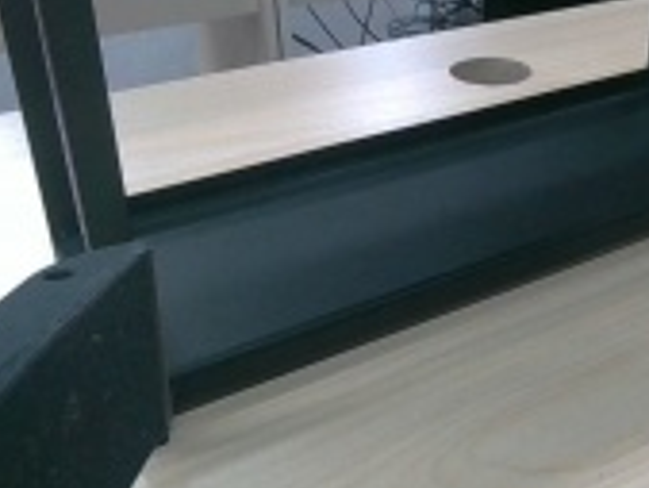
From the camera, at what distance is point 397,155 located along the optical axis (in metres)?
0.43

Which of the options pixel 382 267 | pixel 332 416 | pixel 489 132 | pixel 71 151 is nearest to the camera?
pixel 71 151

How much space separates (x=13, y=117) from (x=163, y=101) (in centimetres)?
8.6

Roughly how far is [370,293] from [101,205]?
0.12 meters

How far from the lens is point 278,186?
1.328 feet

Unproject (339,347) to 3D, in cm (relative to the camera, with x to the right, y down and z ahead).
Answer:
(0.7, 3.7, 30.6)

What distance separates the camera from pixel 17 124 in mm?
518

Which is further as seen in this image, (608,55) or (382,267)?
(608,55)

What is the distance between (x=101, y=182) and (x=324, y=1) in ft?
5.09

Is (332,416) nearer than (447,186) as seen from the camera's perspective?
Yes

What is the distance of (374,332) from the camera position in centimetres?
30.9

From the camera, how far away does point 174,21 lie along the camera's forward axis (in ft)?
5.27

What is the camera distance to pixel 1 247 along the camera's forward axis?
393 millimetres

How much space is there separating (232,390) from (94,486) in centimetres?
20.5

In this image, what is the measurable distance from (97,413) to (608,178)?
0.34 m

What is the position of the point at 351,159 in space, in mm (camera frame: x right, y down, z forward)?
(15, -43, 422)

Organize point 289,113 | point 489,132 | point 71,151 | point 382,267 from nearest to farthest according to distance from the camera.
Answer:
point 71,151 → point 382,267 → point 489,132 → point 289,113

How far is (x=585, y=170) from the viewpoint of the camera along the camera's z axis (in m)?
0.40

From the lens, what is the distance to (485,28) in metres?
0.66

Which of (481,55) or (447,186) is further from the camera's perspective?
(481,55)

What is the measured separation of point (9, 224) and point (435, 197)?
0.20 metres

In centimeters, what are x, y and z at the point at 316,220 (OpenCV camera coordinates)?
(-0.2, -1.0, 37.5)

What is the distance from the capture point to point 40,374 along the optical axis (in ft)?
0.26
